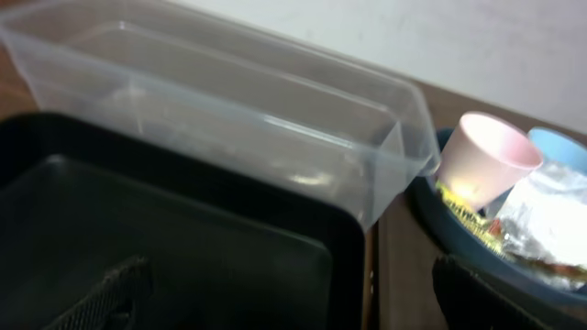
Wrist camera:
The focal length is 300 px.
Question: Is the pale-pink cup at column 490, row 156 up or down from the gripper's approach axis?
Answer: down

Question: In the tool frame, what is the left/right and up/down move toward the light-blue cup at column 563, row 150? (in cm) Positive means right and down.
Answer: (27.1, 4.6)

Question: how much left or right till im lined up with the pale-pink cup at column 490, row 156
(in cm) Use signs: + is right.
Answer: 15.9

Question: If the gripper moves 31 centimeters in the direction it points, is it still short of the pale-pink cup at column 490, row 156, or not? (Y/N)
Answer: N

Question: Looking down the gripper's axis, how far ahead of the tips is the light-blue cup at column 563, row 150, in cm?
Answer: 20.4

